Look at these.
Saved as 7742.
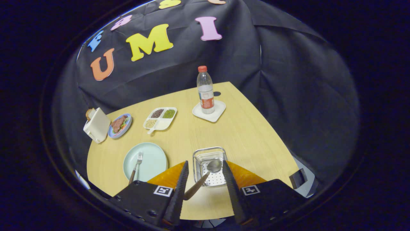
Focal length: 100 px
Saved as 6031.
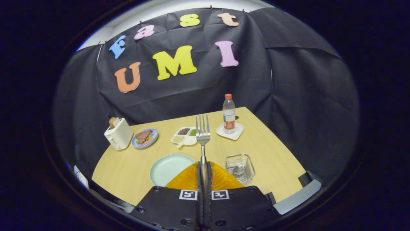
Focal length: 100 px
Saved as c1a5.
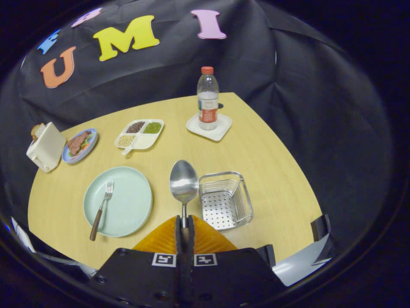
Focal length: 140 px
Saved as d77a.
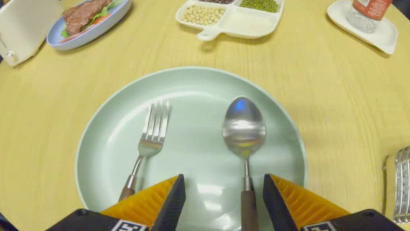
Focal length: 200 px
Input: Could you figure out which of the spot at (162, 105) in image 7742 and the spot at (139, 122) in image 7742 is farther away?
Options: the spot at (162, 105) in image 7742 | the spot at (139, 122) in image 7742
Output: the spot at (162, 105) in image 7742
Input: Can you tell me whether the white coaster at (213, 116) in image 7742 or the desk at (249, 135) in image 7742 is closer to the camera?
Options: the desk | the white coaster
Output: the desk
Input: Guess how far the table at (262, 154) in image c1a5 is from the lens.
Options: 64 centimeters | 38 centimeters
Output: 38 centimeters
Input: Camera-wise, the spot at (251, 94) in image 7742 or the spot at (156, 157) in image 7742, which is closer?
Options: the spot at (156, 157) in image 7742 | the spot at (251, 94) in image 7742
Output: the spot at (156, 157) in image 7742
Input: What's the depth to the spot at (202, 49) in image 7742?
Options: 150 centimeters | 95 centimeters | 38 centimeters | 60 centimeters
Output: 60 centimeters
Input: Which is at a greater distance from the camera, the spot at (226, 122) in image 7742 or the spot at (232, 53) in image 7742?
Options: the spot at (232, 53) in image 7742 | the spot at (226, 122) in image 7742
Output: the spot at (232, 53) in image 7742
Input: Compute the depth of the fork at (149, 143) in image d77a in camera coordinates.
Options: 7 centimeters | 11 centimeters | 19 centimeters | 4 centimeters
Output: 19 centimeters
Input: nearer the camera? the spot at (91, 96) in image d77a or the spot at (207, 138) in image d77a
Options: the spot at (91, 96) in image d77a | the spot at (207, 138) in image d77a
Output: the spot at (207, 138) in image d77a
